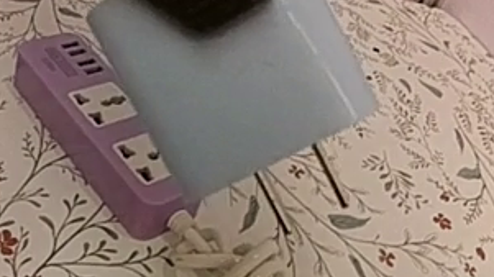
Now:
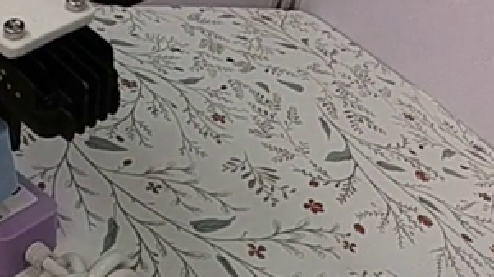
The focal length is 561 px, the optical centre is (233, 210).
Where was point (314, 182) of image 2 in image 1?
[445, 196]
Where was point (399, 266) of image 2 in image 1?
out of view
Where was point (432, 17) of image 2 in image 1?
out of view
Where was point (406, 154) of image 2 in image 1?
out of view
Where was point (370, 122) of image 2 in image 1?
out of view
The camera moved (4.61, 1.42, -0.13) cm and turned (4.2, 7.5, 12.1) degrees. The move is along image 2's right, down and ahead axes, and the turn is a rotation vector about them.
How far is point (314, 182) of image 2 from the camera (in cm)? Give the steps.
Match in image 1: (445, 196)
Lens distortion: too large to triangulate
Depth by eye ≈ 45.7 cm
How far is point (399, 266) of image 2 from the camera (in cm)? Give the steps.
Match in image 1: out of view, so can't triangulate
Depth by eye ≈ 40.2 cm
